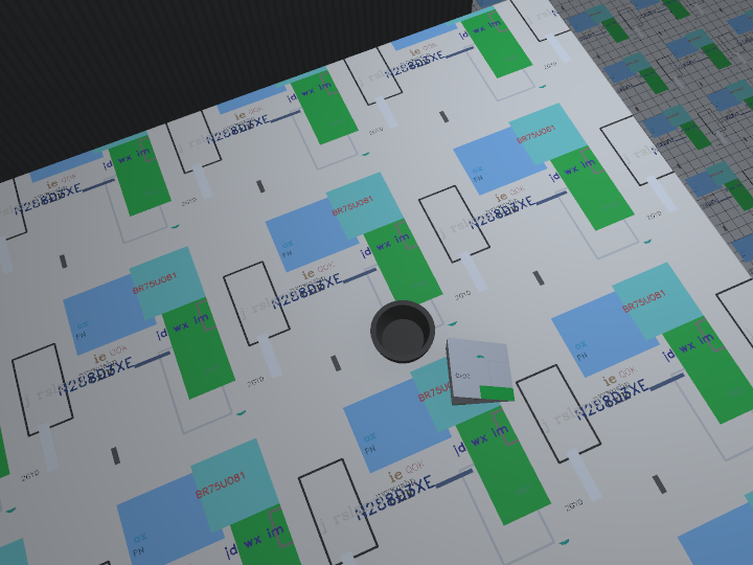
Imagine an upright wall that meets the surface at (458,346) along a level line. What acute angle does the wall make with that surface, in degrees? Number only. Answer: 62
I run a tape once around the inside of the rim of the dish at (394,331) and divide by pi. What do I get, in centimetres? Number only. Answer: 4.9
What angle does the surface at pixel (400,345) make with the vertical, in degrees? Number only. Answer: 90
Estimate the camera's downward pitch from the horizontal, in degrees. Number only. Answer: 65
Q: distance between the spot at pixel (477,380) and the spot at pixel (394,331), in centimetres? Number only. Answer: 9.2
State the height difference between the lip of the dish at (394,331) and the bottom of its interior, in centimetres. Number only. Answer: 2.3
